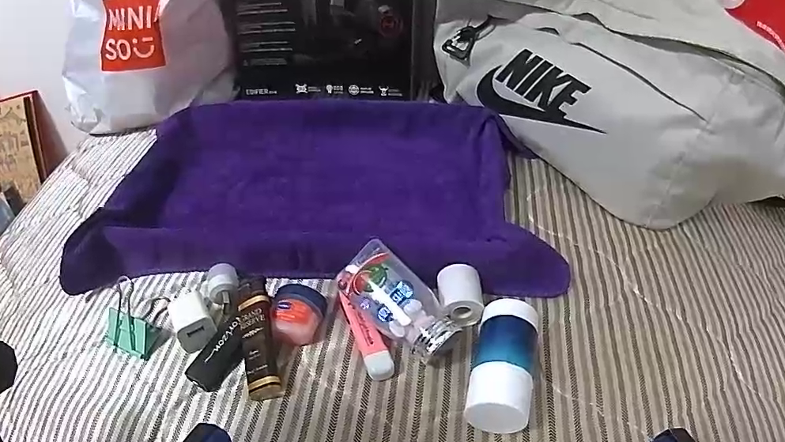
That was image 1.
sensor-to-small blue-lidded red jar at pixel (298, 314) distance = 29.9 cm
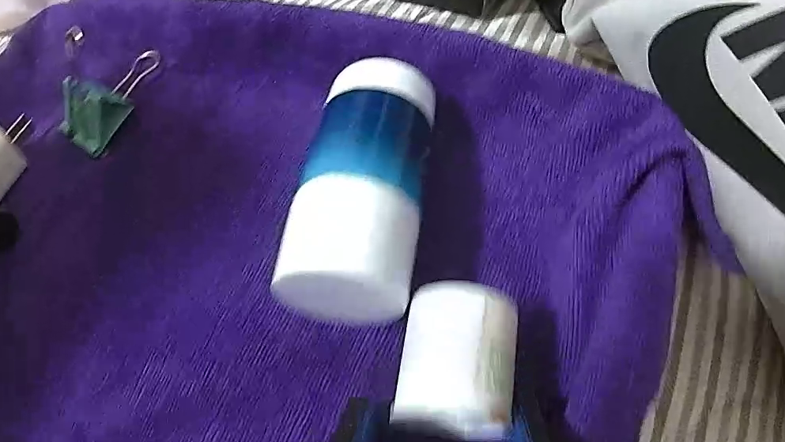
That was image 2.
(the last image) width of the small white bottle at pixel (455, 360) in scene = 2.7 cm
